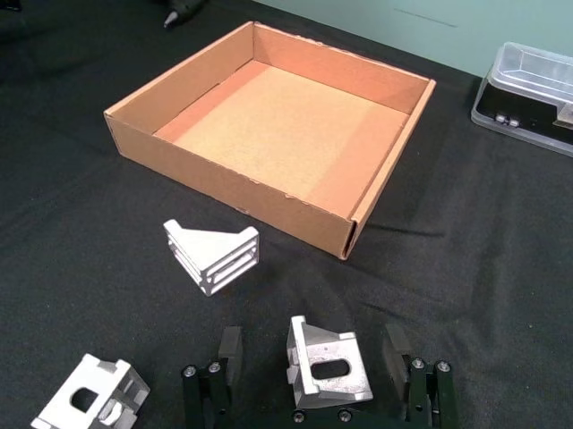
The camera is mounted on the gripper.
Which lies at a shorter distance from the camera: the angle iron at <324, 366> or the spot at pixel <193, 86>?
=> The angle iron at <324, 366>
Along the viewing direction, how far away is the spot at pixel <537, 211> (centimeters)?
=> 28.6cm
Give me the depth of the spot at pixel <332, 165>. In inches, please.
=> 11.6in
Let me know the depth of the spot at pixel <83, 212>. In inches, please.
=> 9.7in
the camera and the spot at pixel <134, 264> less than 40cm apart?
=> Yes
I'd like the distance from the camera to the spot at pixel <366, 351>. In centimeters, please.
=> 20.1cm
